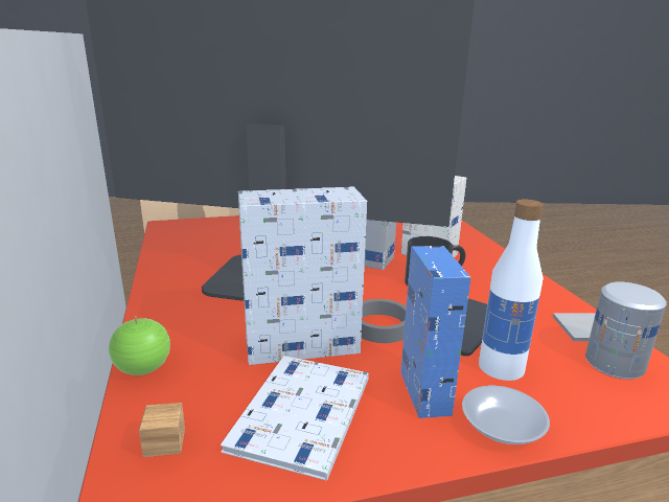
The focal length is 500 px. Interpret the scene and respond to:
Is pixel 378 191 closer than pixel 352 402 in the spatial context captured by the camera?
No

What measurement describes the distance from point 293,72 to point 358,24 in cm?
11.8

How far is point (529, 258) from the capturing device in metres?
0.60

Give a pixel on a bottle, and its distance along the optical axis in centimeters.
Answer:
(513, 298), 60.8 centimeters

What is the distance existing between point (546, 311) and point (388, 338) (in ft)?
0.95

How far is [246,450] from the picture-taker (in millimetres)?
518

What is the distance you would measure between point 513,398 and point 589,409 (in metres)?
0.09

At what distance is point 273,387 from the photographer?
0.61m

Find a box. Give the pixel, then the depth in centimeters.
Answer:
(302, 272), 63.6 centimeters

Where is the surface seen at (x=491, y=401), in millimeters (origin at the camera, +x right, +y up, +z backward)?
(189, -180, -601)

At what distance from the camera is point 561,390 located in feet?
2.08

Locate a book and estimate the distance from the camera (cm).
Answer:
[298, 417], 56.5 cm

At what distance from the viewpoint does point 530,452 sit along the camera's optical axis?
0.54 m

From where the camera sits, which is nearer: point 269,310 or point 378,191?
point 269,310

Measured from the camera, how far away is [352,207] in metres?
0.62

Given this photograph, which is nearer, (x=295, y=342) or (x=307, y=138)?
(x=295, y=342)

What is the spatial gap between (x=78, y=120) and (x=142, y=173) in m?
0.19

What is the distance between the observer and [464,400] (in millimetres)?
582

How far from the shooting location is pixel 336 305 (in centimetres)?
66.5

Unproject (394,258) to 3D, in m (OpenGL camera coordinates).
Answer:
(0.122, -0.016, -1.016)
